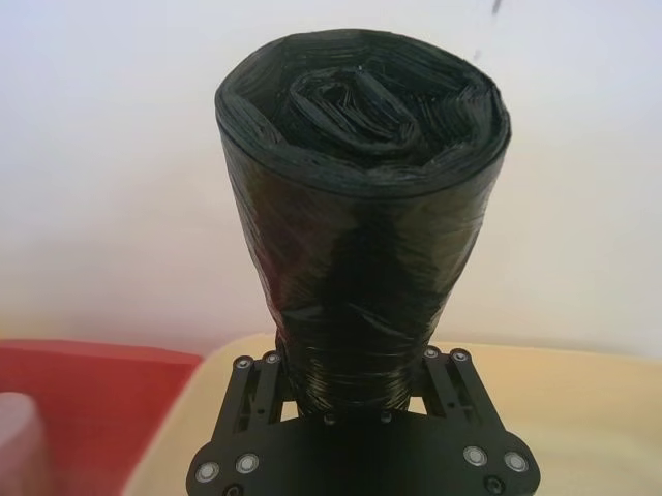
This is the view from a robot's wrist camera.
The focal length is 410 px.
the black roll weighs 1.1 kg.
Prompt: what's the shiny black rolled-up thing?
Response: a roll of plastic bags

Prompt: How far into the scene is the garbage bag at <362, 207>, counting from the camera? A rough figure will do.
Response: 7 cm

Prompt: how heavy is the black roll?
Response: it weighs 1.1 kg.

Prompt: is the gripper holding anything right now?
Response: yes, it's holding a roll of black plastic bags.

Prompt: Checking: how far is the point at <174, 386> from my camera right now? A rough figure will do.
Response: 30 cm

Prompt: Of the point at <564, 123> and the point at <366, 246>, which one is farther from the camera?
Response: the point at <564, 123>

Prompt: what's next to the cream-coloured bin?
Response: there's a red bin next to it, on the left.

